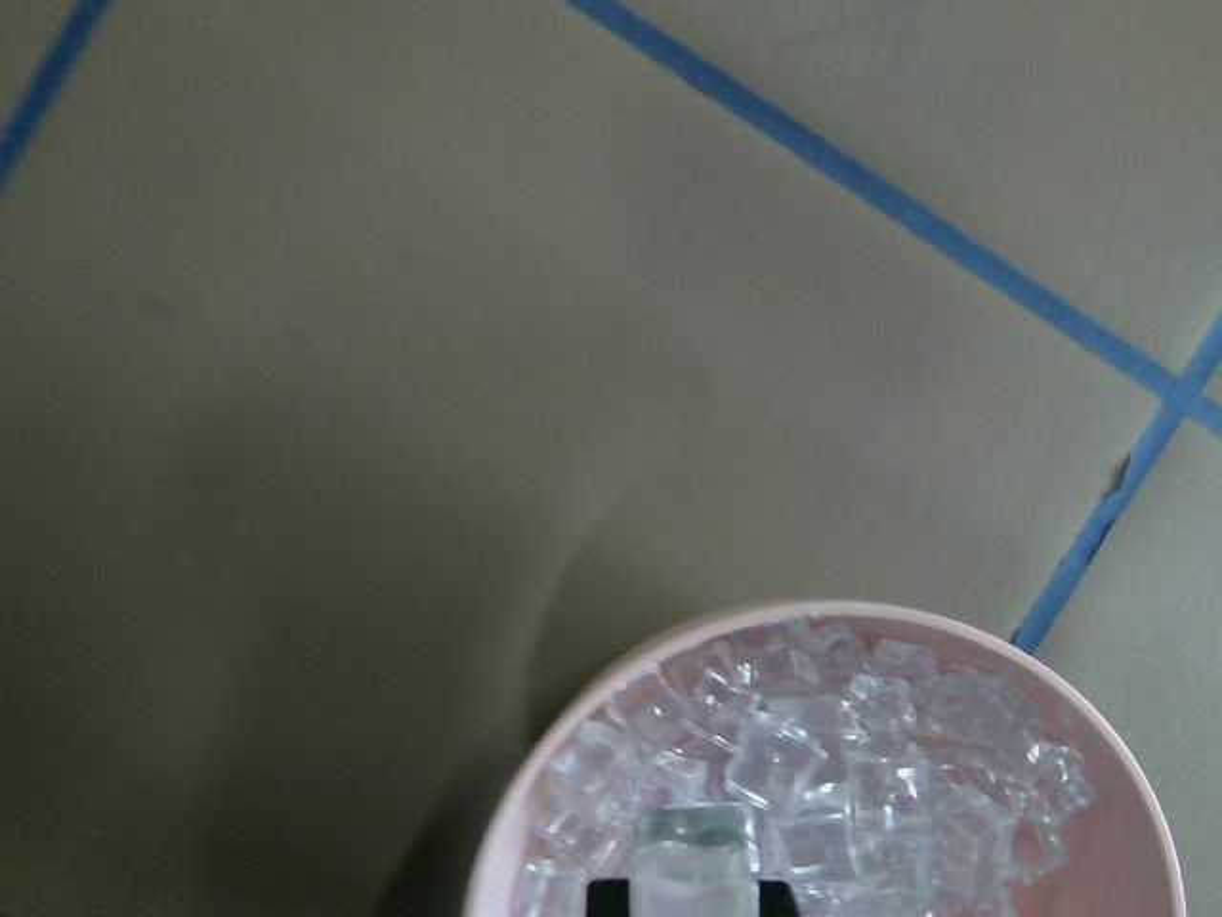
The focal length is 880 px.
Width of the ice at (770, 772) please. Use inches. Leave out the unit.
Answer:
1.0
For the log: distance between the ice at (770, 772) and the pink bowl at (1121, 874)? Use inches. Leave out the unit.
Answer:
4.2
